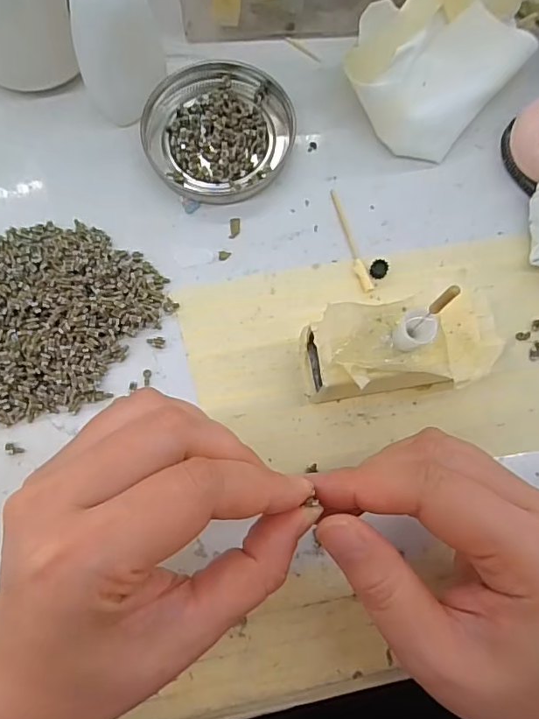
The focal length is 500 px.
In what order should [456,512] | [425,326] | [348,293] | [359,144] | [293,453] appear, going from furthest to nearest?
[359,144]
[348,293]
[293,453]
[425,326]
[456,512]

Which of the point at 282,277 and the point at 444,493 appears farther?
the point at 282,277

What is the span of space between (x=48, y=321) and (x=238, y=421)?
104mm

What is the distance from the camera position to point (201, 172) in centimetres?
27.5

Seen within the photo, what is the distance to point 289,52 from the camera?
303 mm

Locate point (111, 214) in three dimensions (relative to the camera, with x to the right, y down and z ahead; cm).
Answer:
(-8.5, -7.5, 26.8)

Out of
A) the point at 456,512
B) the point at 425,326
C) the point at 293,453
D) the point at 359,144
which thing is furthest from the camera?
the point at 359,144

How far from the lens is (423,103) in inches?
10.82

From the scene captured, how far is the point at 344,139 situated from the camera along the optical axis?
287 mm

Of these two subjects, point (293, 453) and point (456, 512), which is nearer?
point (456, 512)

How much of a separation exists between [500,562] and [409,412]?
4.02 inches

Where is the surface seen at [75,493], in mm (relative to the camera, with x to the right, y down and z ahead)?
(-52, 36, 127)

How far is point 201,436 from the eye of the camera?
0.143 m

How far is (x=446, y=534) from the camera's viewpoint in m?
0.151

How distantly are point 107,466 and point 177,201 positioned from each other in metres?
0.178

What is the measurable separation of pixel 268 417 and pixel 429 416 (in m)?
0.077

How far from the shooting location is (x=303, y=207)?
27.5 cm

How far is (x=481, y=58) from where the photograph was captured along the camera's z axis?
28.0cm

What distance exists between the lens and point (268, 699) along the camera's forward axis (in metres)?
0.203

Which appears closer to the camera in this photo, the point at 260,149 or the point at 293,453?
the point at 293,453

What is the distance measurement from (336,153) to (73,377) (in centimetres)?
18.2

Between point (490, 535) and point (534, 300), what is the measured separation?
157mm

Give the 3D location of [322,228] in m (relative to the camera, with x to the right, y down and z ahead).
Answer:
(0.027, -0.067, 0.272)
